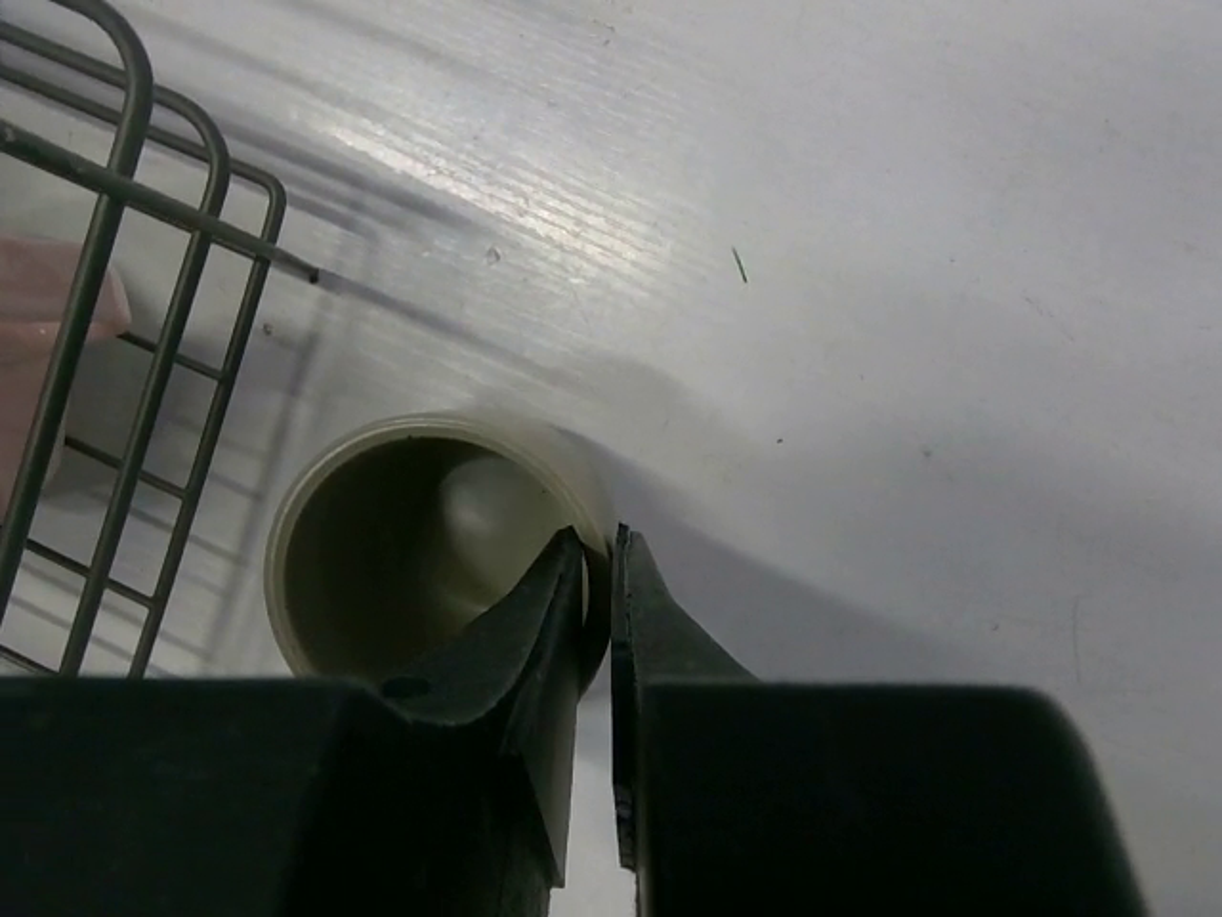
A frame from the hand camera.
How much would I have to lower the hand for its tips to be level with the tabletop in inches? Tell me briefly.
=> I'd estimate 1.5 inches.
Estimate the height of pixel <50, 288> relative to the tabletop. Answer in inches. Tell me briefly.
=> Its height is 2.4 inches.
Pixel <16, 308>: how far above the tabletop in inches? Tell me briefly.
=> It's 2.6 inches up.
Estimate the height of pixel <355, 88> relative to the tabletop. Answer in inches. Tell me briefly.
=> It's 0.0 inches up.
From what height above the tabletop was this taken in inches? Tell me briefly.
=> It's 7.1 inches up.
